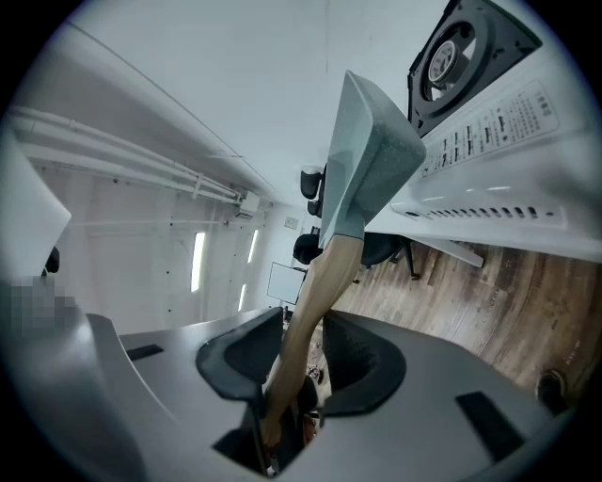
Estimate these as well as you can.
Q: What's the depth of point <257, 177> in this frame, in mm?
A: 2683 mm
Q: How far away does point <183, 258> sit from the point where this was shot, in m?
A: 2.839 m
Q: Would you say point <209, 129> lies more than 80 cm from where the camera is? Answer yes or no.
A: yes
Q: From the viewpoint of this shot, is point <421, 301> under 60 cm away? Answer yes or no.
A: no
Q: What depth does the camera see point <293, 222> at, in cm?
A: 509.5 cm
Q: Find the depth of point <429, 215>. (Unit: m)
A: 0.150 m
